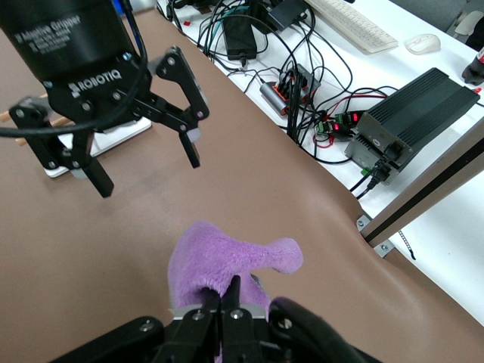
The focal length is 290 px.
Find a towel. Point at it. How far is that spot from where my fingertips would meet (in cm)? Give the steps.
Where the fingertips would meet: at (224, 289), depth ≈ 16.4 cm
Towel: at (227, 261), depth ≈ 15.8 cm
Ahead = object depth − fingertip depth = 15.8 − 16.4 = -0.6 cm
Right of the fingertips ≈ 0.2 cm
Down from the fingertips ≈ -1.7 cm
Distance = √(ahead² + right² + down²) = √((-0.6)² + 0.2² + (-1.7)²) = 1.8 cm
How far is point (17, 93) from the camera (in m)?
0.696
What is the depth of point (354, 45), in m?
0.860
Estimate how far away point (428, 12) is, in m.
1.190
